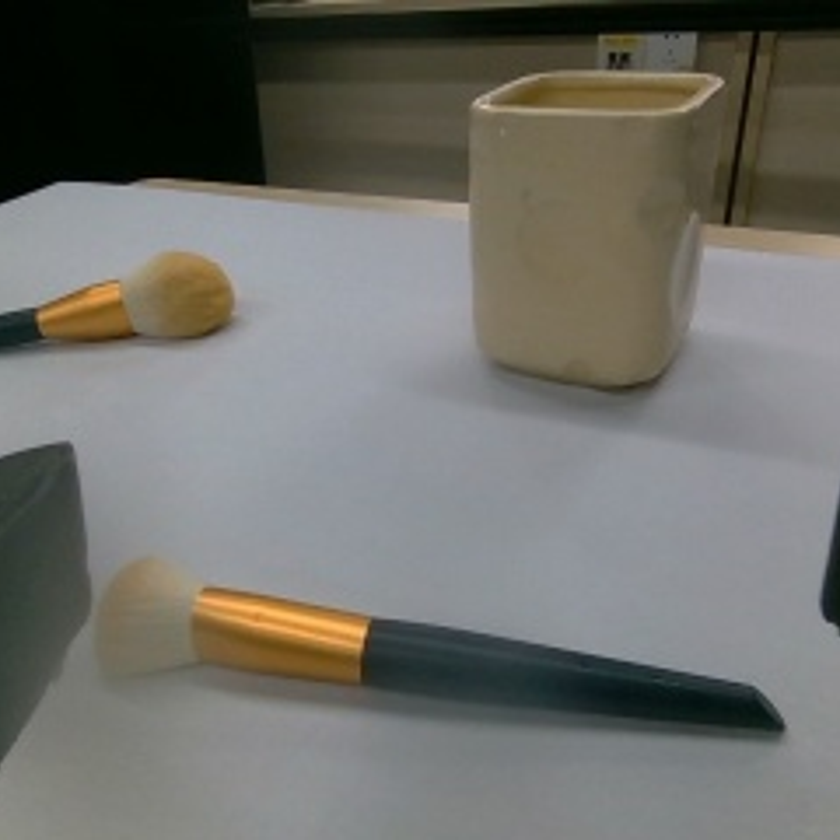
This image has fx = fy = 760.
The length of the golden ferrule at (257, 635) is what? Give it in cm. Approx. 4.5 centimetres.
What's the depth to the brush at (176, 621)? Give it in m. Approx. 0.197 metres.
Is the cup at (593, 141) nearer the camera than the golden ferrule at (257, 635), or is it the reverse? The golden ferrule.
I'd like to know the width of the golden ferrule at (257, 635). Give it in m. Approx. 0.018 metres.
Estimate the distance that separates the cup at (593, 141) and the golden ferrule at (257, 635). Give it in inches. Approx. 7.5 inches.
